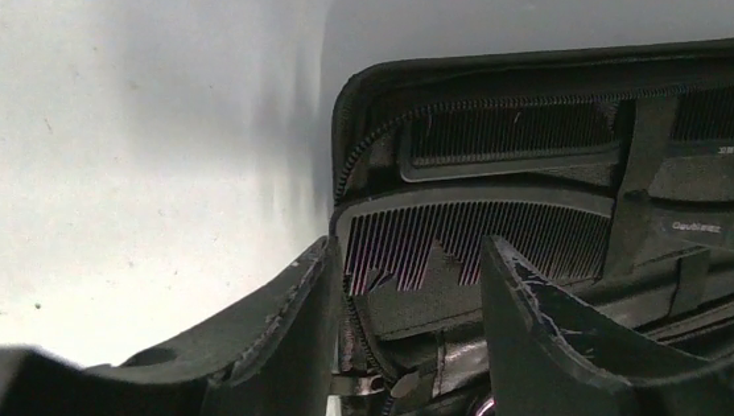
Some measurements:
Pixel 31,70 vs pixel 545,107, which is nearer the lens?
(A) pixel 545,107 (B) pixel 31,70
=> (B) pixel 31,70
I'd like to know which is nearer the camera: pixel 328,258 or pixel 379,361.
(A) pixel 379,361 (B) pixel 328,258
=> (B) pixel 328,258
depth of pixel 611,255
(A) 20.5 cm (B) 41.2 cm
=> (A) 20.5 cm
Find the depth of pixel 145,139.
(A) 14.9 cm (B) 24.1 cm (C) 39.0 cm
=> (A) 14.9 cm
